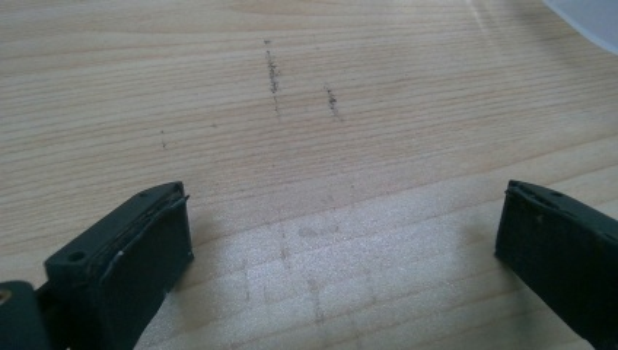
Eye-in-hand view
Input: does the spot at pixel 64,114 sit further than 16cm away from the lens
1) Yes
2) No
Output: 2) No
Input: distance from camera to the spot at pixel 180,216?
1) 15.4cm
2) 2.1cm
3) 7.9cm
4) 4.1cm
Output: 3) 7.9cm
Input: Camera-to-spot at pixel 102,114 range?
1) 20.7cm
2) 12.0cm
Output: 2) 12.0cm
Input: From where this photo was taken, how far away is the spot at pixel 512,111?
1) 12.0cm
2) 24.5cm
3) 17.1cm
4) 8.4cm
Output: 1) 12.0cm
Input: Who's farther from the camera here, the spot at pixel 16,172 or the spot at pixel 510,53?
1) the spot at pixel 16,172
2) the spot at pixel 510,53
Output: 2) the spot at pixel 510,53
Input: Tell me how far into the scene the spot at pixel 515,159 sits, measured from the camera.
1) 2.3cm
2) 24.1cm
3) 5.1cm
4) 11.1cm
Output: 4) 11.1cm
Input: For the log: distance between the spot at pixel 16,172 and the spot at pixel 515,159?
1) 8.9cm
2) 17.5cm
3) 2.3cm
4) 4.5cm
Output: 2) 17.5cm
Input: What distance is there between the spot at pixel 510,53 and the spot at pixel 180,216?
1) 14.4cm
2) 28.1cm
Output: 1) 14.4cm
